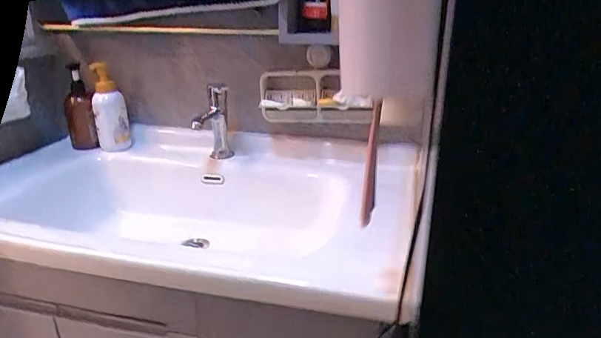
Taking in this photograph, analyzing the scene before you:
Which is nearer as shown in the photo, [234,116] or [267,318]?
[267,318]

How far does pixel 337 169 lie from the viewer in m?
1.013

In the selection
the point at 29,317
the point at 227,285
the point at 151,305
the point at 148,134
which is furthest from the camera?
the point at 148,134

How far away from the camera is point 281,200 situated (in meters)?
1.062

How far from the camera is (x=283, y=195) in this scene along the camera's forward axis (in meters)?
1.061

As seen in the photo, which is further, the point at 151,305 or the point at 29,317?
the point at 29,317

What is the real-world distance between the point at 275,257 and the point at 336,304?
527 mm

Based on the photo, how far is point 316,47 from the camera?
100.8 centimetres

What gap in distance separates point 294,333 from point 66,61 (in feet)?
2.842

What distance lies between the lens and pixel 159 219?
109.3cm

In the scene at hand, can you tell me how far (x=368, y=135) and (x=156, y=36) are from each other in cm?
65.3

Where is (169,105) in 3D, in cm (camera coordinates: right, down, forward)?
(-34.4, -16.7, 117.2)

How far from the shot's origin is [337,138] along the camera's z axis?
1020 mm

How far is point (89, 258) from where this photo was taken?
0.697 m

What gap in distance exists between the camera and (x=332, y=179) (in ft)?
3.318

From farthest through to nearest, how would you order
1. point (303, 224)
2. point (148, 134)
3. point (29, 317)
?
point (148, 134), point (303, 224), point (29, 317)

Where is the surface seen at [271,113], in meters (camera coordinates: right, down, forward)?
(-0.068, -0.128, 1.036)

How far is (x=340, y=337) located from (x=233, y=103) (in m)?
0.629

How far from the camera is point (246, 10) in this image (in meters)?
1.122

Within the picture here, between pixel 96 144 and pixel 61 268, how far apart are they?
0.471m

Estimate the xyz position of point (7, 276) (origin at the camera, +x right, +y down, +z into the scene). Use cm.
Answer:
(-50.1, 18.4, 76.3)

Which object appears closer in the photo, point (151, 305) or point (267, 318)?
point (267, 318)

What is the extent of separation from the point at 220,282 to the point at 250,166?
0.478 metres
